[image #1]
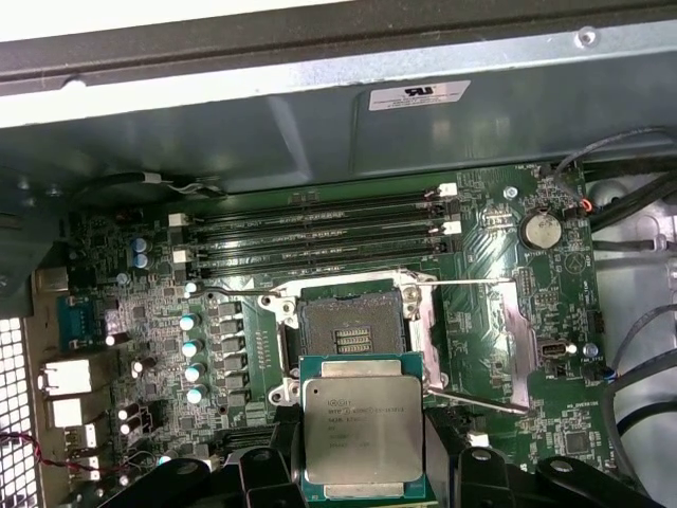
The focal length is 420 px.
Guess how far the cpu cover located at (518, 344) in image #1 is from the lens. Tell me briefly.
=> 23.7 cm from the camera.
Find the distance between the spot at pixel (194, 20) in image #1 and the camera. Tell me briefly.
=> Roughly 9.3 cm.
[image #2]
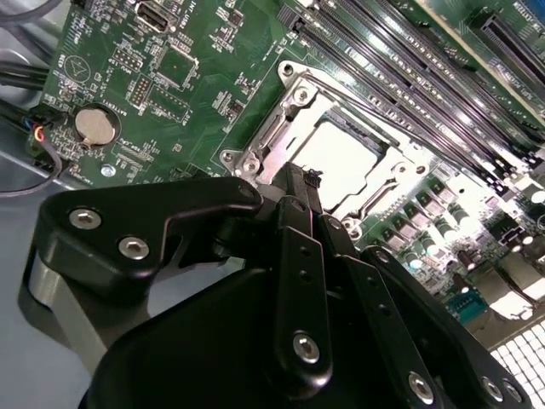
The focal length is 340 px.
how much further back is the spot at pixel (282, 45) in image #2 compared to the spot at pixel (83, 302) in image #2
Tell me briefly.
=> Around 9.1 cm deeper.
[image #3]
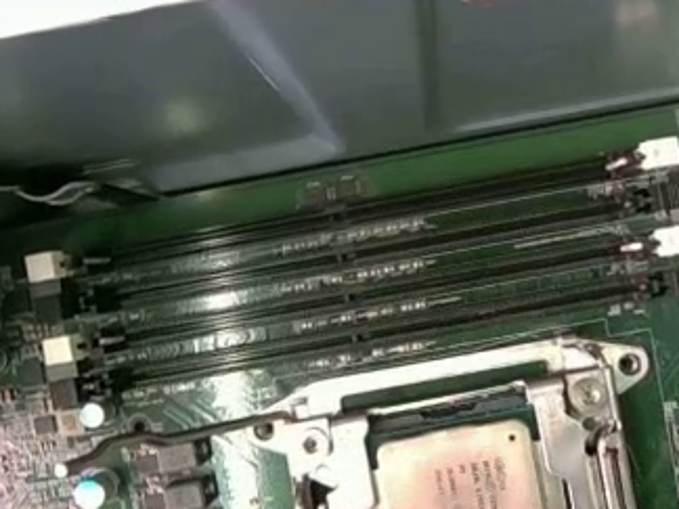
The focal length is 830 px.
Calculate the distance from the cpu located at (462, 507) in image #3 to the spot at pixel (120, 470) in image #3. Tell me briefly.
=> Around 8.8 cm, point to point.
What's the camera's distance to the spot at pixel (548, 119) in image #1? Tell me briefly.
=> It's roughly 16.9 cm from the lens.
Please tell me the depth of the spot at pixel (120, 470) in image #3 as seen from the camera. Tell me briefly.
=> 21.8 cm, roughly.
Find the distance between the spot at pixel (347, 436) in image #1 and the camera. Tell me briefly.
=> Somewhere near 14.7 cm.
